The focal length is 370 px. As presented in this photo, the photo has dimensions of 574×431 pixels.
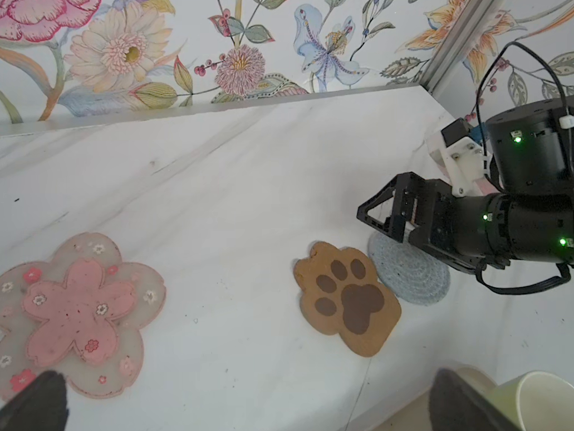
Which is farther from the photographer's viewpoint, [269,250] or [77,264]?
[269,250]

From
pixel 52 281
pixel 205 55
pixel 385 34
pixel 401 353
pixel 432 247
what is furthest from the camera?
pixel 385 34

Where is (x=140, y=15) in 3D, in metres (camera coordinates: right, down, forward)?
(-0.189, -0.241, 0.444)

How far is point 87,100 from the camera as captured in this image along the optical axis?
1.602ft

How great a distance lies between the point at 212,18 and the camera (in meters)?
0.501

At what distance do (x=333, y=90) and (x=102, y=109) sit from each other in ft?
1.448

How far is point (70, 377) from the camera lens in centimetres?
31.0

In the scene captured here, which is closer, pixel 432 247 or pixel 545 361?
pixel 432 247

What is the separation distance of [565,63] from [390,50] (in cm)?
28.3

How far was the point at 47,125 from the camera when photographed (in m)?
0.459

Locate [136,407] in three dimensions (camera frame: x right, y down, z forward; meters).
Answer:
(-0.128, 0.149, 0.317)

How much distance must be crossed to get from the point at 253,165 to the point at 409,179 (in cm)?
21.3

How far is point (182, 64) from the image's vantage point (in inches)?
20.81

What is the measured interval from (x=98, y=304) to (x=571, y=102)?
0.426 metres

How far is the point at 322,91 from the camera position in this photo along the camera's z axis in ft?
2.403

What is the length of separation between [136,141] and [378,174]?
36.0cm

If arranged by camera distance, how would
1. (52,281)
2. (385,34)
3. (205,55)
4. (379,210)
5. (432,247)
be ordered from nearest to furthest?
(52,281), (432,247), (379,210), (205,55), (385,34)

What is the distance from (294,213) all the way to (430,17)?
50.1cm

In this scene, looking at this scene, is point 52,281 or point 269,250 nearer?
point 52,281

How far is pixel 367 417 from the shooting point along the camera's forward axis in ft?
1.246

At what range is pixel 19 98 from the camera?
0.438 metres

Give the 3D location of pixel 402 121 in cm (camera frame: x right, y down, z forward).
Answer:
(20.8, -16.4, 70.1)

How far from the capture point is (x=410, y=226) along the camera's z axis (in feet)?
1.367
